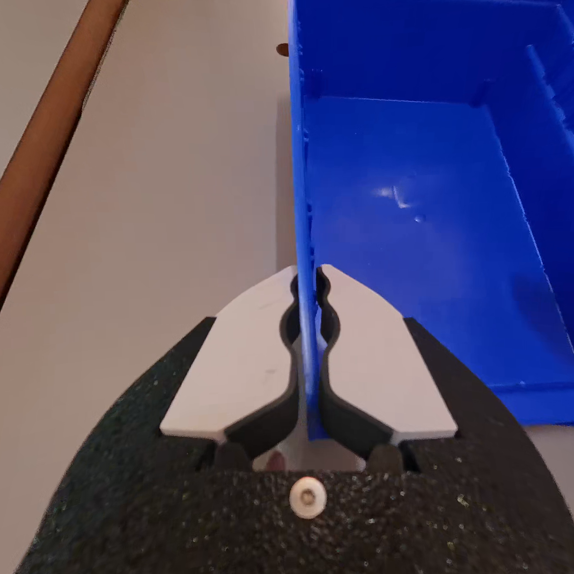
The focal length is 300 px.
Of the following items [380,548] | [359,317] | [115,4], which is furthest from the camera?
[115,4]

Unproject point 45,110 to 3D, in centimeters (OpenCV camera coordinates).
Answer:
(-17.9, -13.2, 24.4)

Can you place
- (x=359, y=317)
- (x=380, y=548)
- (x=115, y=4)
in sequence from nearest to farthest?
(x=380, y=548), (x=359, y=317), (x=115, y=4)

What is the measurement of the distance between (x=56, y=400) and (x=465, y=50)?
0.391 metres

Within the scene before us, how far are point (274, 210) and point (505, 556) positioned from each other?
0.729 ft

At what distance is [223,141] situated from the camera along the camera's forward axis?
26.0 centimetres

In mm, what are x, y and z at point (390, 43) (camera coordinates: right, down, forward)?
(86, -197, 241)

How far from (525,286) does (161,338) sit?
263 mm

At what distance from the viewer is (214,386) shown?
0.073m

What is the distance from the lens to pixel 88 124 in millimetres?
263

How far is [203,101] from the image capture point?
0.905 ft

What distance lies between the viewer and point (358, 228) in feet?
0.750

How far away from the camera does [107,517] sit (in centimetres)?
5.2

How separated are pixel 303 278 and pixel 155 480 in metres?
0.075

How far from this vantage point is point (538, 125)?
0.732ft

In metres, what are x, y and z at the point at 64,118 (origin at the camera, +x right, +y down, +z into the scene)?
(-0.177, -0.136, 0.260)

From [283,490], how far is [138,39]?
394mm

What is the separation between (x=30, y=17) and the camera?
0.275 m

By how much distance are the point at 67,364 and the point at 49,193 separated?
5.14 inches

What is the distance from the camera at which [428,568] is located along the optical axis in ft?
0.129

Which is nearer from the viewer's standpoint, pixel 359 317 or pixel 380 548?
pixel 380 548

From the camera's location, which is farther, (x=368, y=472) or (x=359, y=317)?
(x=359, y=317)
